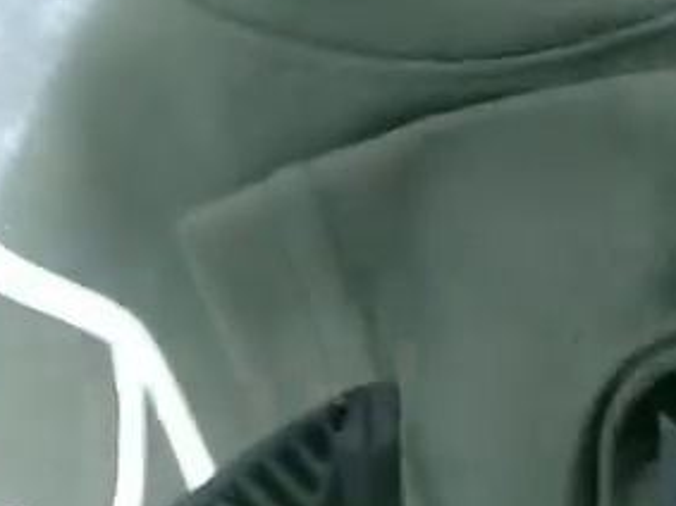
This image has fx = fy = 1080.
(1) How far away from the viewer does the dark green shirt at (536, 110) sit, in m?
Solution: 0.144 meters.
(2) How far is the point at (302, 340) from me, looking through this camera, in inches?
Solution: 6.0 inches.
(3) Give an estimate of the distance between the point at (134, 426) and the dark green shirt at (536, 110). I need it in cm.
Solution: 7.5 centimeters.
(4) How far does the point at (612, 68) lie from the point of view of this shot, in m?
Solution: 0.142 meters.
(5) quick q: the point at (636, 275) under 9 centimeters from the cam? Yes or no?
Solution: No.
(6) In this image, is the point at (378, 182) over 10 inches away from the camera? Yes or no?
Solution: No.
